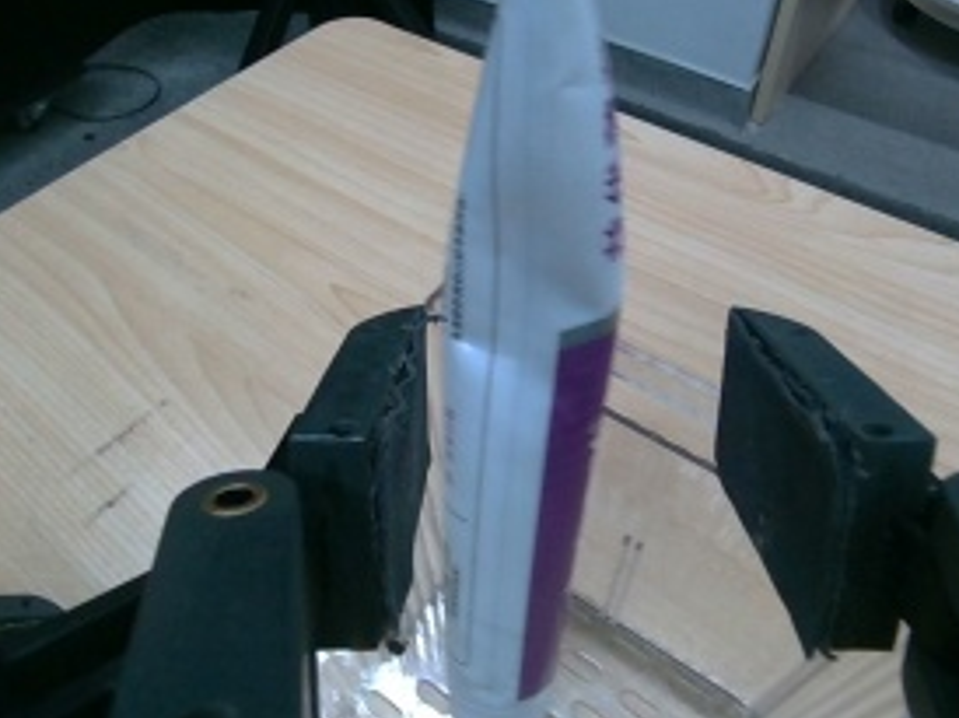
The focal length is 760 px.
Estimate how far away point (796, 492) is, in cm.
8.3
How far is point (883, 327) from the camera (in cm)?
30.9
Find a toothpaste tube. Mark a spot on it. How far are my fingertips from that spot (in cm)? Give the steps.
Where the fingertips would meet: at (572, 376), depth ≈ 11.2 cm
Toothpaste tube: at (533, 292), depth ≈ 13.7 cm
Forward = object depth - fingertip depth = 13.7 - 11.2 = 2.5 cm
Right of the fingertips ≈ -0.5 cm
Down from the fingertips ≈ -1.3 cm
Distance = √(forward² + right² + down²) = √(2.5² + (-0.5)² + (-1.3)²) = 2.9 cm
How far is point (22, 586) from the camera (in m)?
0.235
